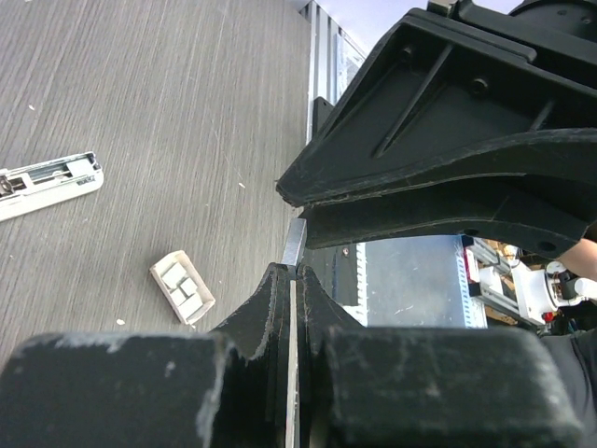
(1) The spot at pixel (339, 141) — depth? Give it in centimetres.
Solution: 13.6 cm
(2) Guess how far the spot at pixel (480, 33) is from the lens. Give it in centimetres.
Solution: 12.8 cm
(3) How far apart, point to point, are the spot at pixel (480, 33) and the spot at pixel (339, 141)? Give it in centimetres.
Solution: 6.2 cm
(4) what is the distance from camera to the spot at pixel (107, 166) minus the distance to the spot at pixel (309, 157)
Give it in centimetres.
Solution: 16.5 cm
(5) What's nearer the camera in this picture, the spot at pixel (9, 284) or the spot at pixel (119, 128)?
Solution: the spot at pixel (9, 284)
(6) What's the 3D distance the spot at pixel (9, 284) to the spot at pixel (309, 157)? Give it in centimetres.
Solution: 22.3 cm
